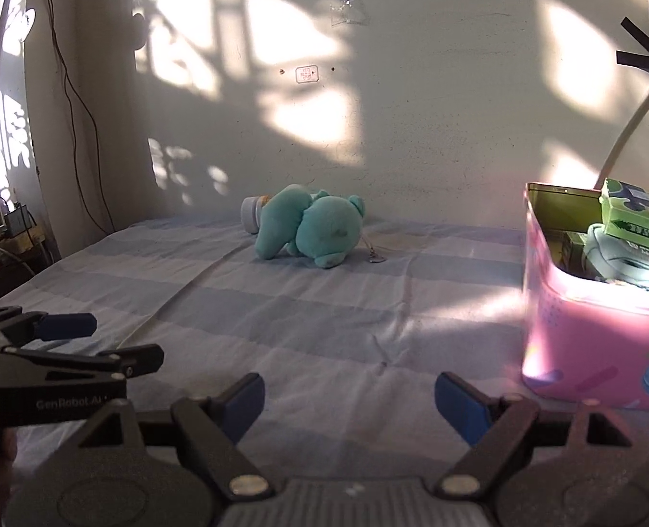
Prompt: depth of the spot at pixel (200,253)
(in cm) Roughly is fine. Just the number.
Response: 45

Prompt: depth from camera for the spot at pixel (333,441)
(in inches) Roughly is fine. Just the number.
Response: 6

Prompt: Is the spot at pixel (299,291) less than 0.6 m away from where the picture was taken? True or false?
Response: True

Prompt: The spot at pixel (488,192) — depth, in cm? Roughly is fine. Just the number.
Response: 44

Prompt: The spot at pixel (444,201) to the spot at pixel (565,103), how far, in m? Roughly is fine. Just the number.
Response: 0.22

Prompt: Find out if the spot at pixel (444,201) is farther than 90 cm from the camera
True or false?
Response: False

